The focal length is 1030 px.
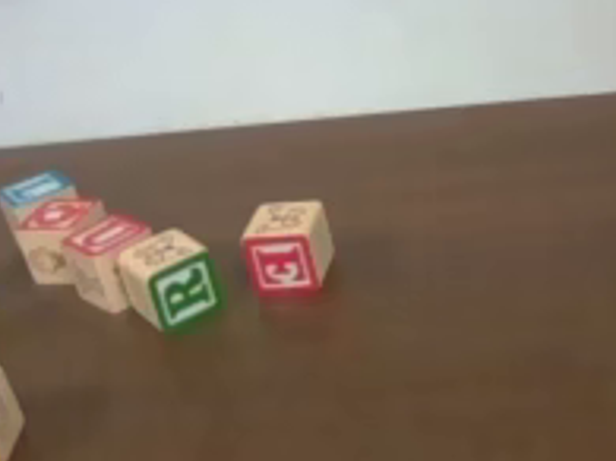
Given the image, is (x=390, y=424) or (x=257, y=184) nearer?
(x=390, y=424)

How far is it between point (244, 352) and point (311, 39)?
9.56 inches

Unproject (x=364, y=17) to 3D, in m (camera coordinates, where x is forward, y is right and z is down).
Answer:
(0.608, 0.035, -0.125)

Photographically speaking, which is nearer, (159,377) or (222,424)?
(222,424)

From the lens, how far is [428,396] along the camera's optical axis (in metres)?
0.391

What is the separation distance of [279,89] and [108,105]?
0.107 meters

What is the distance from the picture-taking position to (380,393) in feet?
1.313

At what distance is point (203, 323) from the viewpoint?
0.471 m

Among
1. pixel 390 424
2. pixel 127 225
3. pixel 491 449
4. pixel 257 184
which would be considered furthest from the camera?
pixel 257 184

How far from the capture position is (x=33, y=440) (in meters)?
0.425

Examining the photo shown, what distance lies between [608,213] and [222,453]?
21.4 centimetres

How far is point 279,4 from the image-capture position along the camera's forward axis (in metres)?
0.615

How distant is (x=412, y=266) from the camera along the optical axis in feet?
1.558

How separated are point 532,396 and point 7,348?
237 millimetres

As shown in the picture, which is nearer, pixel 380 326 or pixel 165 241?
pixel 380 326

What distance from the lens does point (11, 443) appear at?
0.422 metres

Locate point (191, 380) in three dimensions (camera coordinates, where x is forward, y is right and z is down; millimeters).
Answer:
(436, -44, 60)

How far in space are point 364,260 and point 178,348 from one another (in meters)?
0.093

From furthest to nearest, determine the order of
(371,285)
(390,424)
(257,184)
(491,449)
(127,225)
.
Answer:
(257,184) > (127,225) > (371,285) > (390,424) > (491,449)

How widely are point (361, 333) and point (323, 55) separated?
0.239 meters

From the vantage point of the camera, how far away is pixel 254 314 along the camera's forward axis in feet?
1.540

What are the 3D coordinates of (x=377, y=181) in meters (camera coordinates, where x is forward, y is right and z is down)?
(0.558, 0.039, -0.026)

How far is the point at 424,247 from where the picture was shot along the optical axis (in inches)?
19.16
